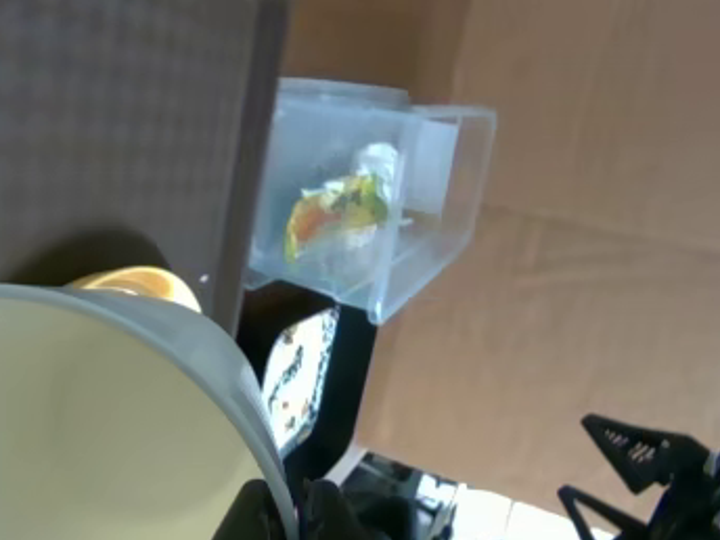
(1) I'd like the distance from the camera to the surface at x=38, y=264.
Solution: 26.8 centimetres
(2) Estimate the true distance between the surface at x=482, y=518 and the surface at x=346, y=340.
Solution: 235.1 centimetres
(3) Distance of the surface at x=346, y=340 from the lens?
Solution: 70.3 centimetres
